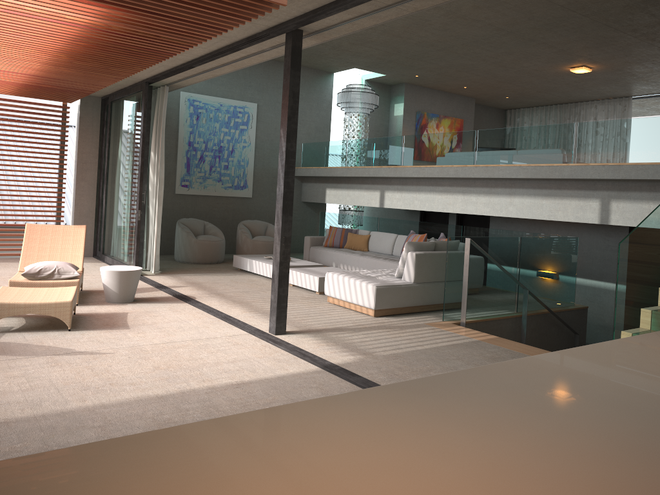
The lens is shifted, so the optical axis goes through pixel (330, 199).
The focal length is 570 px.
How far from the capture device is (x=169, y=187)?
447 inches

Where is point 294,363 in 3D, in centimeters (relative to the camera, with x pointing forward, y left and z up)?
(467, 29, -134)

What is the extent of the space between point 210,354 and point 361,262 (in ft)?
16.1

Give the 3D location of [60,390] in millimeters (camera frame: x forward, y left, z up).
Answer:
(3755, 1774, -1261)

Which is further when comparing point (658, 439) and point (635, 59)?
point (635, 59)

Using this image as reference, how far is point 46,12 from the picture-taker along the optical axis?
479 centimetres

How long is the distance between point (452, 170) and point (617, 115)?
7830mm

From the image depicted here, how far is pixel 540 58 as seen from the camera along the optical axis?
1123 centimetres

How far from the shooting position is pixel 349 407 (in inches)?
49.5

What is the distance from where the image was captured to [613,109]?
48.1 feet

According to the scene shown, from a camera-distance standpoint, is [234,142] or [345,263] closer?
[345,263]

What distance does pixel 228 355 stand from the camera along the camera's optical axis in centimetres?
478

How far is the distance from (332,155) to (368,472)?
11.3 m

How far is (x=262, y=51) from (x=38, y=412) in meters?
4.30

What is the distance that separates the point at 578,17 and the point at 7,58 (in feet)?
26.0

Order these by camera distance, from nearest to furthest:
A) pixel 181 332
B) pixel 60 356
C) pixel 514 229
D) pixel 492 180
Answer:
pixel 60 356
pixel 181 332
pixel 492 180
pixel 514 229

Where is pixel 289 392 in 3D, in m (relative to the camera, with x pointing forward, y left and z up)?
(3.98, 0.29, -1.34)

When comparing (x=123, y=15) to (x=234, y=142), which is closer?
(x=123, y=15)

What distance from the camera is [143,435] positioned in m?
1.06

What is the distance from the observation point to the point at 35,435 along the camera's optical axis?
3.08 metres

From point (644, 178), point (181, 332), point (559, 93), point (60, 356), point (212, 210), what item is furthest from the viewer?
point (559, 93)

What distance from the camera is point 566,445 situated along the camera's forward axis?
1.12 metres

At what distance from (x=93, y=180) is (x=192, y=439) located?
10.3 m
